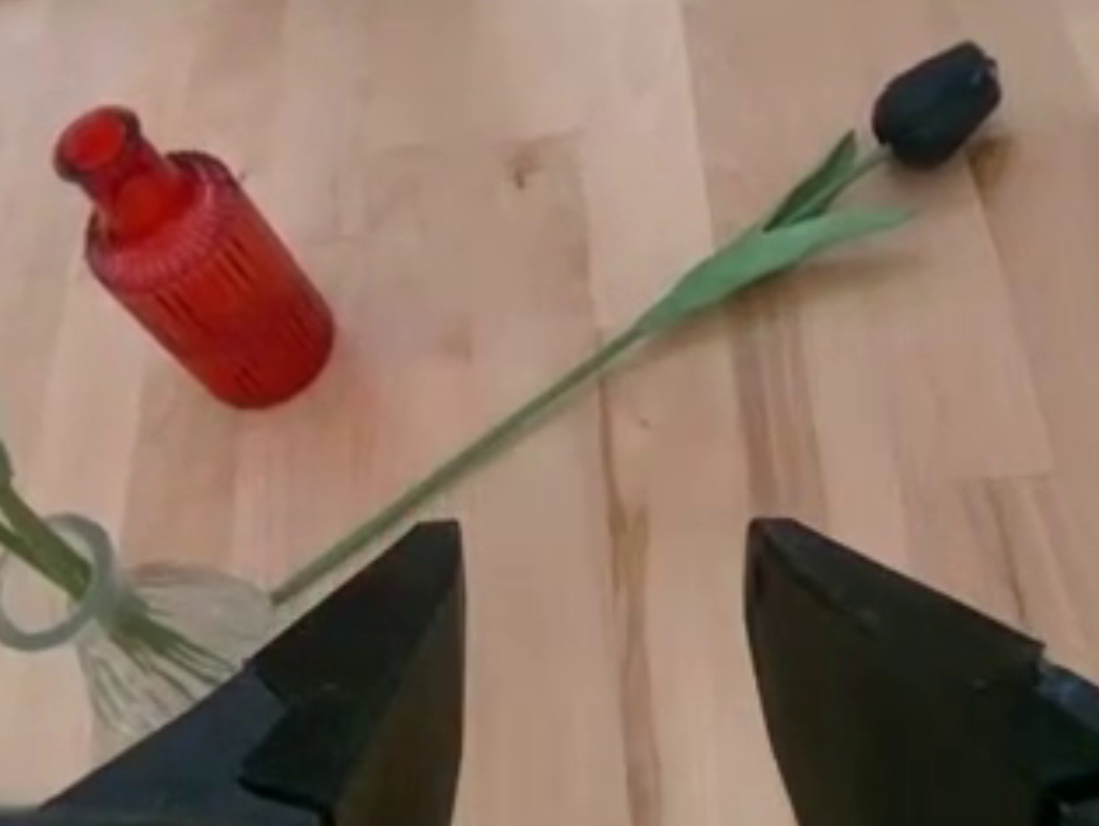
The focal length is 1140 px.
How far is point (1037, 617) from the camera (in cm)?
33.2
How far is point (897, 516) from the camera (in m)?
0.358
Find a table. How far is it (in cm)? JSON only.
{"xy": [904, 418], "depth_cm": 37.2}
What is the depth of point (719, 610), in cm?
35.9
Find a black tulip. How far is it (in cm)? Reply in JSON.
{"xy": [932, 96], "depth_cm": 39.0}
